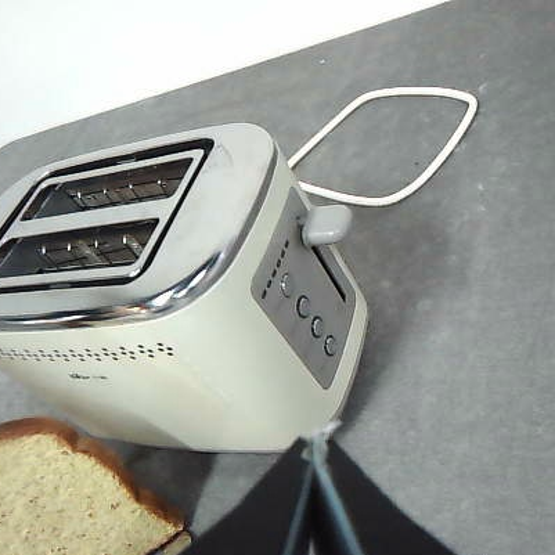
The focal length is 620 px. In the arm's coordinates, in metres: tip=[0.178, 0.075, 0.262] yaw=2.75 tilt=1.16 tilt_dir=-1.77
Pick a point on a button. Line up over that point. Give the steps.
Button: pixel (303, 305)
Where the gripper would land: below the picture
Offset right in the picture ≈ -0.072 m
Offset up in the picture ≈ 0.206 m
Picture right, in the arm's axes = (cos(yaw), sin(yaw)) = (cos(2.75), sin(2.75)) = (-0.924, 0.382)
Picture up, in the arm's axes = (-sin(yaw), cos(yaw)) = (-0.382, -0.924)
Move = offset right * picture right + offset up * picture up = -0.072 * (-0.924, 0.382) + 0.206 * (-0.382, -0.924) = (-0.012, -0.218) m
Goal = tip + move = (0.178, 0.075) + (-0.012, -0.218) = (0.166, -0.143) m
Distance to move = sqrt((-0.012)^2 + (-0.218)^2) = 0.218 m
Lined up to begin with (within 0.02 m)? 0.218 >= 0.02, so no
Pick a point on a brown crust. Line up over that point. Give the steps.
Brown crust: pixel (29, 425)
Where the gripper would land: below the picture
Offset right in the picture ≈ -0.248 m
Offset up in the picture ≈ 0.156 m
Picture right, in the arm's axes = (cos(yaw), sin(yaw)) = (cos(2.75), sin(2.75)) = (-0.924, 0.382)
Picture up, in the arm's axes = (-sin(yaw), cos(yaw)) = (-0.382, -0.924)
Move = offset right * picture right + offset up * picture up = -0.248 * (-0.924, 0.382) + 0.156 * (-0.382, -0.924) = (0.170, -0.239) m
Goal = tip + move = (0.178, 0.075) + (0.170, -0.239) = (0.348, -0.164) m
Distance to move = sqrt(0.170^2 + (-0.239)^2) = 0.293 m
Lined up to begin with (within 0.02 m)? 0.293 >= 0.02, so no
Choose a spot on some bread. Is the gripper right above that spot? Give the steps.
Bread: pixel (32, 494)
Where the gripper would land: below the picture
Offset right in the picture ≈ -0.254 m
Offset up in the picture ≈ 0.123 m
Picture right, in the arm's axes = (cos(yaw), sin(yaw)) = (cos(2.75), sin(2.75)) = (-0.924, 0.382)
Picture up, in the arm's axes = (-sin(yaw), cos(yaw)) = (-0.382, -0.924)
Move = offset right * picture right + offset up * picture up = -0.254 * (-0.924, 0.382) + 0.123 * (-0.382, -0.924) = (0.188, -0.211) m
Goal = tip + move = (0.178, 0.075) + (0.188, -0.211) = (0.366, -0.136) m
Distance to move = sqrt(0.188^2 + (-0.211)^2) = 0.283 m
Lined up (within 0.02 m)? 0.283 >= 0.02, so no
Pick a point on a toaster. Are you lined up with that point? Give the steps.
Toaster: pixel (162, 284)
Where the gripper would land: below the picture
Offset right in the picture ≈ -0.117 m
Offset up in the picture ≈ 0.170 m
Picture right, in the arm's axes = (cos(yaw), sin(yaw)) = (cos(2.75), sin(2.75)) = (-0.924, 0.382)
Picture up, in the arm's axes = (-sin(yaw), cos(yaw)) = (-0.382, -0.924)
Move = offset right * picture right + offset up * picture up = -0.117 * (-0.924, 0.382) + 0.170 * (-0.382, -0.924) = (0.043, -0.202) m
Goal = tip + move = (0.178, 0.075) + (0.043, -0.202) = (0.221, -0.127) m
Distance to move = sqrt(0.043^2 + (-0.202)^2) = 0.207 m
Lined up (within 0.02 m)? 0.207 >= 0.02, so no
